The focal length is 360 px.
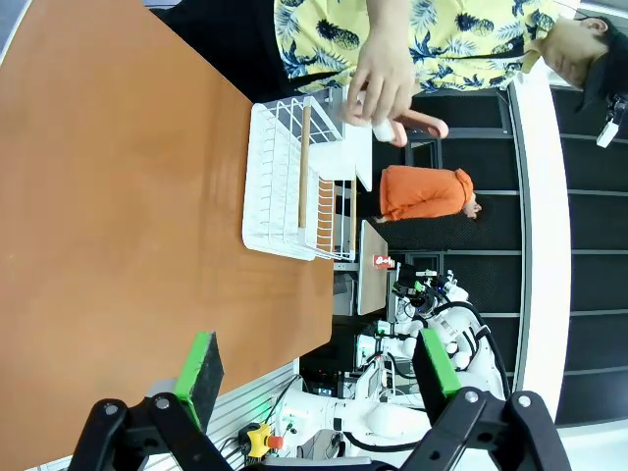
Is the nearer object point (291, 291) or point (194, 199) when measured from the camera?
point (194, 199)

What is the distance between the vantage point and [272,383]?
1.022 meters

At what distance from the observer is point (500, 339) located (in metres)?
4.507

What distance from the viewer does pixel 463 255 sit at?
485.6cm

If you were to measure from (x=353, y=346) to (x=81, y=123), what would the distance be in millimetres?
2006

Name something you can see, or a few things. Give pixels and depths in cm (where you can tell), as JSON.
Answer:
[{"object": "table", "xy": [107, 195], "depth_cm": 37.4}, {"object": "rack", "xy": [293, 181]}]

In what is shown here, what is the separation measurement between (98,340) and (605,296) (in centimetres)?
571.7

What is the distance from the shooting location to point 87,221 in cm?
34.6

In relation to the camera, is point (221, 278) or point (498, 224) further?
point (498, 224)

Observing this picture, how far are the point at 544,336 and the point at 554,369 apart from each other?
0.544 meters

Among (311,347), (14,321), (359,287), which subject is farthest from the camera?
(359,287)

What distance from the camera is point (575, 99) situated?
4198 millimetres

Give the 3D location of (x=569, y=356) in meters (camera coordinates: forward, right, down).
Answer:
(3.961, 3.655, 1.653)

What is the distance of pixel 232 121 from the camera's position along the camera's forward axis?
2.105ft

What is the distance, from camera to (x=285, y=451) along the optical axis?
3.340ft

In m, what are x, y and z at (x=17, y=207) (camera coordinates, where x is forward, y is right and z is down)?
(0.257, -0.286, -0.032)

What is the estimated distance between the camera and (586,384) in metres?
3.779

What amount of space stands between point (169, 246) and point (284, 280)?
426mm
